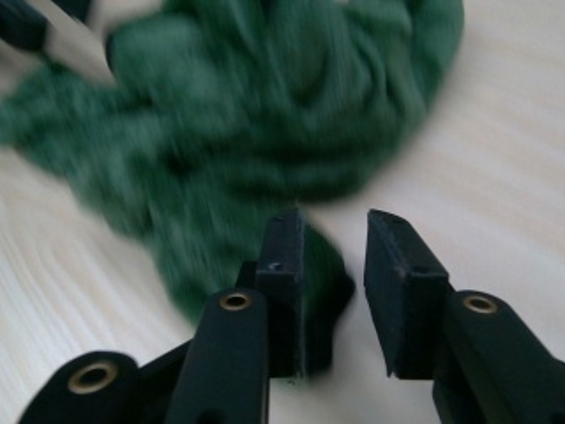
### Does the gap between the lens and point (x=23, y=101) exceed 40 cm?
nope

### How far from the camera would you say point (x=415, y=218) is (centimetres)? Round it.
18 cm

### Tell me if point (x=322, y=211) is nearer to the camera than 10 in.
yep

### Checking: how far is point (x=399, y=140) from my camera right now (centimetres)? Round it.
19 cm

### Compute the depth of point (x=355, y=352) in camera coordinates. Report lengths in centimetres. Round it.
15 cm

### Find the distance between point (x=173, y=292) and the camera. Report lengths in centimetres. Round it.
17 cm

